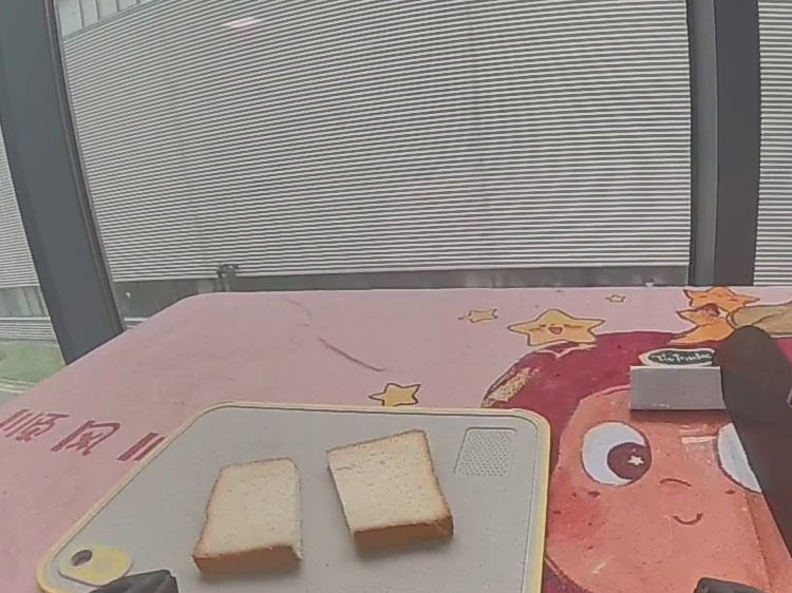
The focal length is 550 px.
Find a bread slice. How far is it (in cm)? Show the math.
Position in the image: (387, 481)
Endpoints: (342, 508), (436, 478)
Apparent size = √((436 - 342)² + (508 - 478)²) = 99 px
True size ≈ 4.9 cm
Depth = focal length · true size / apparent size = 550 · 4.9 / 99 = 27.2 cm
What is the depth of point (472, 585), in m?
0.22
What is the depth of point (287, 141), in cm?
105.3
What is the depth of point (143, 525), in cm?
26.8
